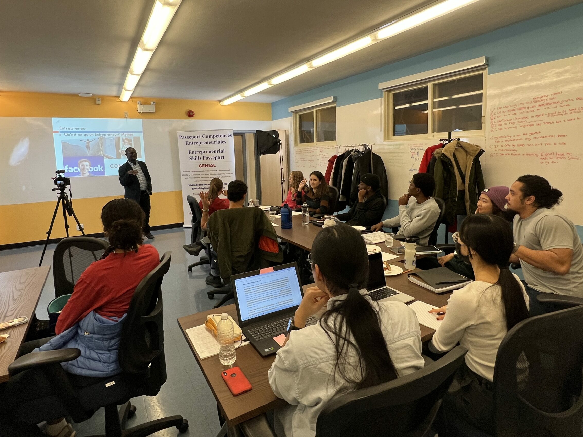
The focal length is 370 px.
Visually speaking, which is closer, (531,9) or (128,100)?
(531,9)

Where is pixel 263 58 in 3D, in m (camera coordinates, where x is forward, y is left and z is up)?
(4.50, 0.35, 1.96)

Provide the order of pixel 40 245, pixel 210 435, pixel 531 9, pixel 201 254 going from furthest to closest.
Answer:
pixel 40 245
pixel 201 254
pixel 531 9
pixel 210 435

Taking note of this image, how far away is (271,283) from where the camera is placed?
170cm

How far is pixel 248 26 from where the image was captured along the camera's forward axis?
3.39m

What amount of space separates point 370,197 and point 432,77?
173 cm

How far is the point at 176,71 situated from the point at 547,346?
5114mm

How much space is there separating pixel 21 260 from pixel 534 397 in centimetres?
657

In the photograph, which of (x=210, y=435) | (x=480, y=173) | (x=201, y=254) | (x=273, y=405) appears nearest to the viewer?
(x=273, y=405)

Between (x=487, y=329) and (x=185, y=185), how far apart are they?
688cm

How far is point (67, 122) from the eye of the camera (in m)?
6.62

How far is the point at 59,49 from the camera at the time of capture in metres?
3.93

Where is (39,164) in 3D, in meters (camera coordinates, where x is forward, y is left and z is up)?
(6.48, 4.43, 0.96)

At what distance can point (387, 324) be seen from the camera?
1.06 meters

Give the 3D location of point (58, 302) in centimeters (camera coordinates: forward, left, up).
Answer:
(206, 130, -47)

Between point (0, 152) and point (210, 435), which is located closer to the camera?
point (210, 435)

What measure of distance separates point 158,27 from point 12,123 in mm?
4733

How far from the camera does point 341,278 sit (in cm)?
108

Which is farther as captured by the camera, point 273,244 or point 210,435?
point 273,244

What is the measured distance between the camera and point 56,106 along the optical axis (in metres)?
6.52

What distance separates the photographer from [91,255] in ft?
7.51

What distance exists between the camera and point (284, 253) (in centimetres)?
417

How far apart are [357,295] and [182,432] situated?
1.59 metres
